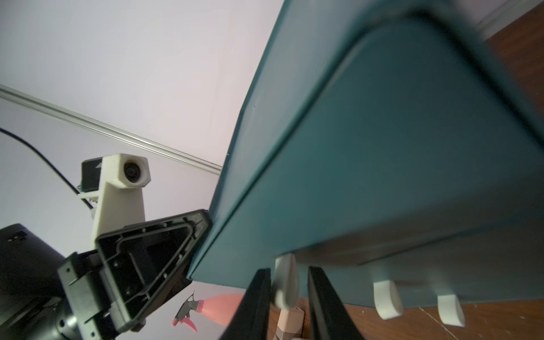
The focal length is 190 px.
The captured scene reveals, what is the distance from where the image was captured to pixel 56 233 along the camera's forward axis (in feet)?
1.941

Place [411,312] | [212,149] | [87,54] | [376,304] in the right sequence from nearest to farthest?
[376,304] → [411,312] → [87,54] → [212,149]

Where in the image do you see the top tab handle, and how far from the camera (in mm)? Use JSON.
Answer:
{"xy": [285, 283], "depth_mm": 86}

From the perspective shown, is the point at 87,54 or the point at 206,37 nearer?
the point at 206,37

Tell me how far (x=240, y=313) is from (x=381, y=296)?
0.092m

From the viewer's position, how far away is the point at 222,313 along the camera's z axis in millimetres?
576

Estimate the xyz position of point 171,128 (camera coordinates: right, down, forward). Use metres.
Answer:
(-0.356, -0.132, 0.632)

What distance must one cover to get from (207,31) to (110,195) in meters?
0.290

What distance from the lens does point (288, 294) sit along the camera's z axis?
0.274ft

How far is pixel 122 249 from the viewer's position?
143mm

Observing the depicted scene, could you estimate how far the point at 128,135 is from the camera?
70.9 centimetres

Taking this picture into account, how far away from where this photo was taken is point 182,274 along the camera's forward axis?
160 mm

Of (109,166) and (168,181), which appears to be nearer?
(109,166)

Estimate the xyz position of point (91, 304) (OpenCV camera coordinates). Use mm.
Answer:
(-132, 88, 134)

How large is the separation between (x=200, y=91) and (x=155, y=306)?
0.434 meters

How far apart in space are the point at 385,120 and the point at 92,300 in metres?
0.204

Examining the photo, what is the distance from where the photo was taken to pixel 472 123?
4.0cm

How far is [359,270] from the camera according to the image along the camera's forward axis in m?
0.109
